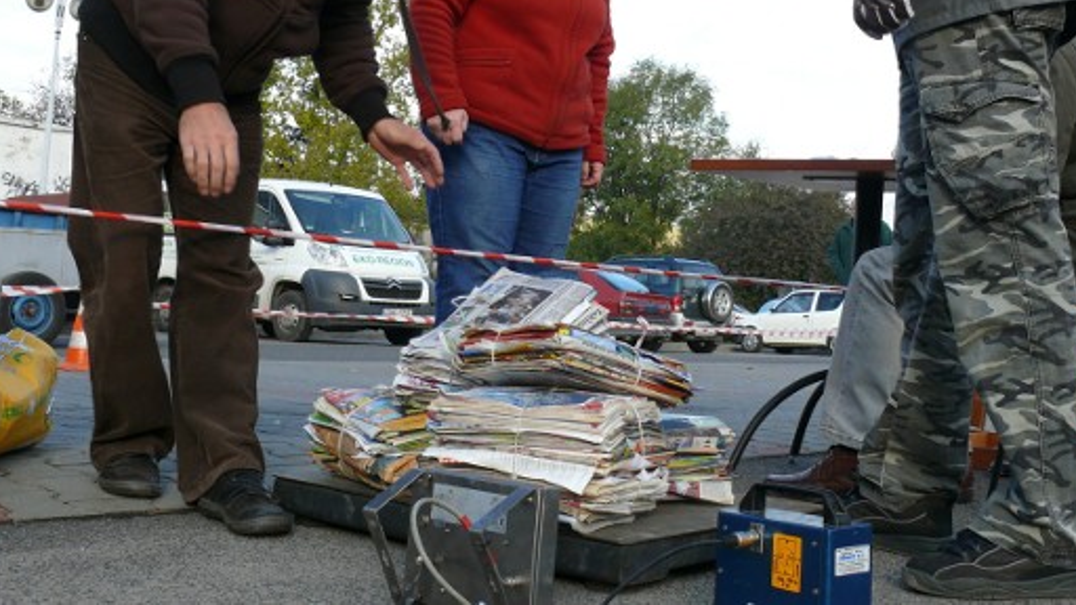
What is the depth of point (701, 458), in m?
3.428
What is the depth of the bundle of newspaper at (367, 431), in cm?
345.5
